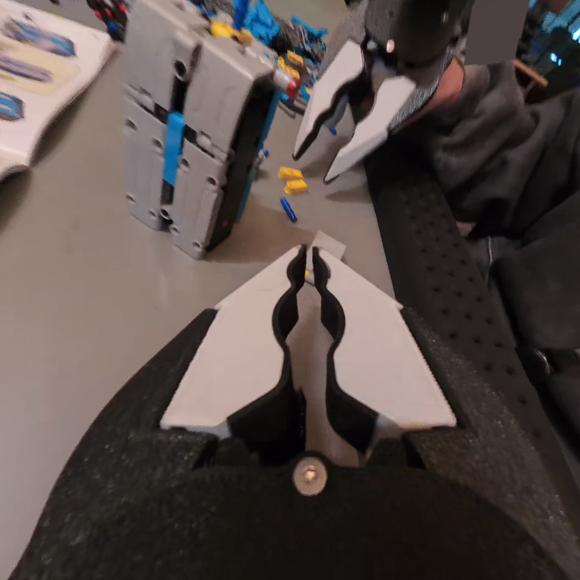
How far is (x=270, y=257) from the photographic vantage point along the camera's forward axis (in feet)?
0.732

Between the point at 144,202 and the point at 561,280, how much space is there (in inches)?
13.65

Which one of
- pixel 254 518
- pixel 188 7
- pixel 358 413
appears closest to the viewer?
pixel 254 518

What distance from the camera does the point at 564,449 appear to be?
23.7 centimetres

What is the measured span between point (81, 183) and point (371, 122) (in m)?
0.215

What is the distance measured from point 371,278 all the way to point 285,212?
0.090 m

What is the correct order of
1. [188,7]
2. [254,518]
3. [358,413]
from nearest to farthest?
[254,518] → [358,413] → [188,7]

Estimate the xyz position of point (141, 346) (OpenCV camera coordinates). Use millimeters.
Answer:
(-73, 27, 161)

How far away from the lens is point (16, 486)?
0.400 feet

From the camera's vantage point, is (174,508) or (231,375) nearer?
(174,508)

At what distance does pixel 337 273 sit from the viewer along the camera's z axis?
112 millimetres

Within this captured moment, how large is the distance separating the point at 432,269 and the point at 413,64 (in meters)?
0.165

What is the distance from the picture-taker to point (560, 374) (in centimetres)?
24.5

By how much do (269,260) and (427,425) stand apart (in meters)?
0.172

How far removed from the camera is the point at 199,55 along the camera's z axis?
0.396ft

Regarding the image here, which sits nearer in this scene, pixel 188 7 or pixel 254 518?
pixel 254 518

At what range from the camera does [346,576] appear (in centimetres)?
4.2

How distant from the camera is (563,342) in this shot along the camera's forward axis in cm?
25.3

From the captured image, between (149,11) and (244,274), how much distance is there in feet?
0.437

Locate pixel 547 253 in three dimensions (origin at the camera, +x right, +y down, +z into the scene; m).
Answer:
(0.254, -0.036, 0.278)

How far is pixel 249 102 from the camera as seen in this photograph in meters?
0.128

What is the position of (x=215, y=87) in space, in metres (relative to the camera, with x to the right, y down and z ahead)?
(-0.029, -0.083, 0.124)
